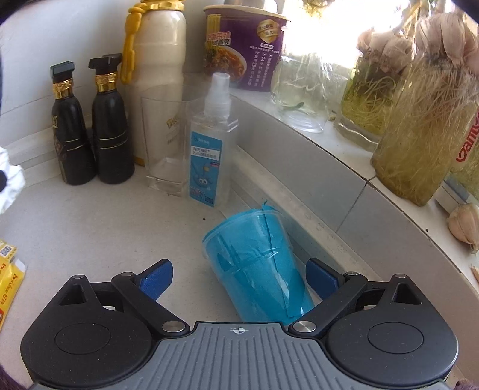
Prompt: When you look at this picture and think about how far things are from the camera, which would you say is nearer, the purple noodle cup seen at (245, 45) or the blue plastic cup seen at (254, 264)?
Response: blue plastic cup

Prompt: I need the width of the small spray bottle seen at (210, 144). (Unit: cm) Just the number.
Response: 4

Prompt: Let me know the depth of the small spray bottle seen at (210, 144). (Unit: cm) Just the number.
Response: 19

